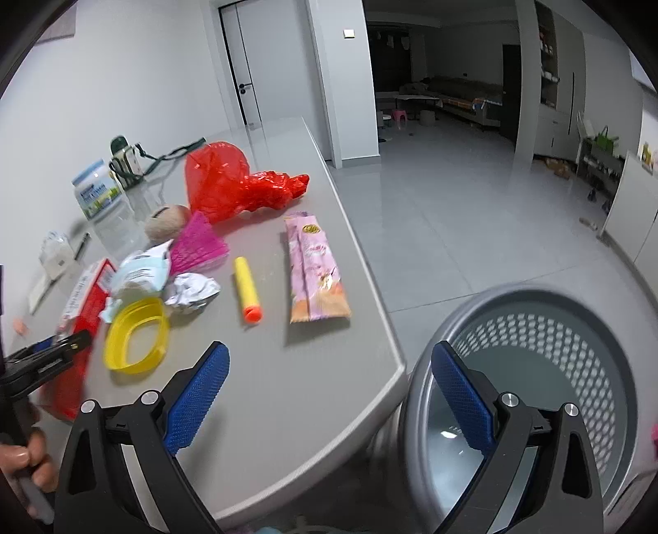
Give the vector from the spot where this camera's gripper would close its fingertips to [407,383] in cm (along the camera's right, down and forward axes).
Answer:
(4.7, 2.7, 1.3)

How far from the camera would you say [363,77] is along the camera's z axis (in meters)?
1.589

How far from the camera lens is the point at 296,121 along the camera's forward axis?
0.750m

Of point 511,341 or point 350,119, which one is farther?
point 350,119

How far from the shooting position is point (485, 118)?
2.837 metres

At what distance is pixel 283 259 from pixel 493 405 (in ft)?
0.651

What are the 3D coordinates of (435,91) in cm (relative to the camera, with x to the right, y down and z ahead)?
(238.5, -429.1, 417.3)

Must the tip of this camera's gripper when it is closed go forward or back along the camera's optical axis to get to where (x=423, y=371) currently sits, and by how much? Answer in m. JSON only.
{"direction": "forward", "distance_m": 0.028}

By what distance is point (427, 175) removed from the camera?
1.923 m

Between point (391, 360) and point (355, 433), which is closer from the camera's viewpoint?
point (355, 433)

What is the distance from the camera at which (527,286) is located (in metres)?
0.189

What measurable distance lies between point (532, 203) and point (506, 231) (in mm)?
657

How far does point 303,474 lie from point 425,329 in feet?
3.145

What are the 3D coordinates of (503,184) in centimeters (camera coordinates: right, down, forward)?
(154.8, -86.3, 174.7)

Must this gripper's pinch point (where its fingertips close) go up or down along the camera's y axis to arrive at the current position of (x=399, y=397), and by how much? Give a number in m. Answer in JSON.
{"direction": "down", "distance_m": 0.034}

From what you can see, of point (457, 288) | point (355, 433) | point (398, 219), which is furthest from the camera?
point (398, 219)

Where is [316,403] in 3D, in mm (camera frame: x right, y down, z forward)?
(-8, 71, 135)

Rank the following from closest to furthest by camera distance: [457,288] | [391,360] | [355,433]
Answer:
[355,433] → [391,360] → [457,288]

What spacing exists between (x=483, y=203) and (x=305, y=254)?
186.8cm

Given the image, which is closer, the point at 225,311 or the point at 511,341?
the point at 225,311

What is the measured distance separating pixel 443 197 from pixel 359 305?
70.73 inches

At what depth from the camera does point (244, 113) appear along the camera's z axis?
1979mm

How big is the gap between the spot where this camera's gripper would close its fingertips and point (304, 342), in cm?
4.0

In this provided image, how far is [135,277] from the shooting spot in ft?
0.585

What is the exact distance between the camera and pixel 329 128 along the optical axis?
78.50 inches

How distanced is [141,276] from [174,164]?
0.719 metres

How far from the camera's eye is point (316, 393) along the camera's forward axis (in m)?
0.139
